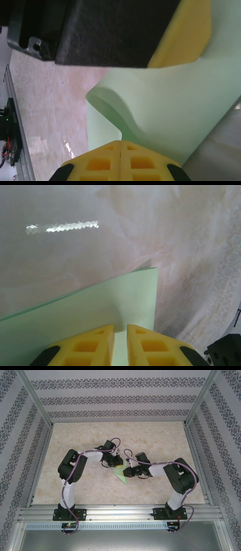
Operator: Looking at this photo, what's the depth of the paper at column 181, row 98?
Robot: ~92 mm
Operator: between the spot at pixel column 177, row 26 and the spot at pixel column 221, row 125 which is further from camera
Robot: the spot at pixel column 221, row 125
Operator: How much distance separates the camera from the spot at pixel column 192, row 107?
Robot: ~87 mm
Operator: Which has the lower depth value, the spot at pixel column 163, row 119 or the spot at pixel column 55, row 116?
Robot: the spot at pixel column 163, row 119
Operator: Looking at this photo, what's the depth of the spot at pixel column 203, row 101?
Robot: ~83 mm
Operator: Distance between the spot at pixel column 192, row 107 and the paper at column 181, row 98 please
Robot: ~8 mm
